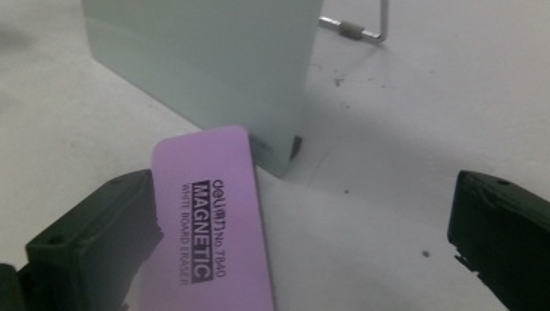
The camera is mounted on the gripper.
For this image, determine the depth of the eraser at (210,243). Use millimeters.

129 mm

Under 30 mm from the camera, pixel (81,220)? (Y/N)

N

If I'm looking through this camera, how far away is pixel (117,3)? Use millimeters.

222 mm

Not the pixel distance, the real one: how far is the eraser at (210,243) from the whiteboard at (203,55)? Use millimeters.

108 mm

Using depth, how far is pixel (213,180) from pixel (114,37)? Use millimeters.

166 mm

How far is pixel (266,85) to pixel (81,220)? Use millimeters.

113 mm

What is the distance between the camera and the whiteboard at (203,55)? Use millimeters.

184 mm

